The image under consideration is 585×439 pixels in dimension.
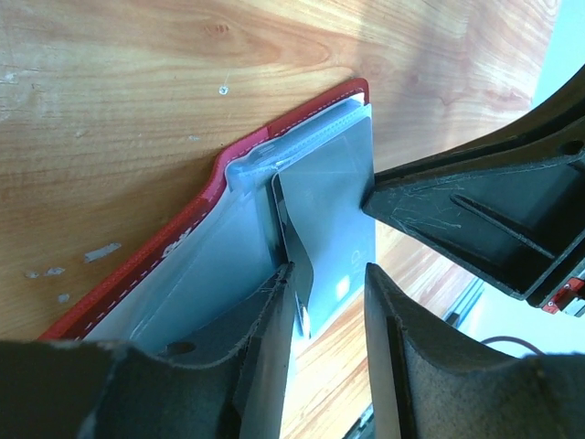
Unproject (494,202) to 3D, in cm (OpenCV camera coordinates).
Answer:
(8.3, -0.7, 15.5)

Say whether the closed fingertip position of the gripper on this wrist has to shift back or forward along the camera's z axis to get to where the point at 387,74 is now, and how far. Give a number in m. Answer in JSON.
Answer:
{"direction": "forward", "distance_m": 0.035}

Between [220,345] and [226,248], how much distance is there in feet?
0.17

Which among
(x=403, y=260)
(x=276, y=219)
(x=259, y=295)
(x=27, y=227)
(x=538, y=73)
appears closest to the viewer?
(x=27, y=227)

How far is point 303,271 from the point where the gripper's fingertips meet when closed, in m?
0.01

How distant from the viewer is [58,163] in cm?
8.8

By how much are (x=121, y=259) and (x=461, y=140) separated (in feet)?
0.91

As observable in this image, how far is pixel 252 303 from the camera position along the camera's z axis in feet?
0.34

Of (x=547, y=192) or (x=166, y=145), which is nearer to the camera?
(x=166, y=145)

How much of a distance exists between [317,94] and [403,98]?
0.08m

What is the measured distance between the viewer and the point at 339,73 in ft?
0.51

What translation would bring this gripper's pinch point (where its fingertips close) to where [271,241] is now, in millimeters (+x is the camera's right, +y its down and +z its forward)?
(-21, -11, -10)

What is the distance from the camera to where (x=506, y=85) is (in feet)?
1.23

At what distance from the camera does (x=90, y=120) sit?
9.0 cm

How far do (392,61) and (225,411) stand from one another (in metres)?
0.17

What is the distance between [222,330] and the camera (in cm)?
8.4

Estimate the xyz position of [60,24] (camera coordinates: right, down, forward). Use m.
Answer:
(-0.045, -0.038, 0.081)

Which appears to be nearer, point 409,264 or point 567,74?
point 409,264

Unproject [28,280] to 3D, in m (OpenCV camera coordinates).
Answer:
(-0.057, 0.013, 0.091)

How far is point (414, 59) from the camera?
0.20m

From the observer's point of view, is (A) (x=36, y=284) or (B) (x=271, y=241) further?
(B) (x=271, y=241)

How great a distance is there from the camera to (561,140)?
14.1 cm

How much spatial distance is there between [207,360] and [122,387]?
0.03m

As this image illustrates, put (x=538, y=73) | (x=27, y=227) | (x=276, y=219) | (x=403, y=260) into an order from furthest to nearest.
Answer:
(x=538, y=73), (x=403, y=260), (x=276, y=219), (x=27, y=227)

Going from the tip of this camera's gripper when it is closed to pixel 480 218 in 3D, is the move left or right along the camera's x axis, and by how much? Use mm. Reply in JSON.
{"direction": "right", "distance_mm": 65}

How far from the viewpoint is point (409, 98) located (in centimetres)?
21.0

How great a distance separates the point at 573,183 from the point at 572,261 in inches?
1.22
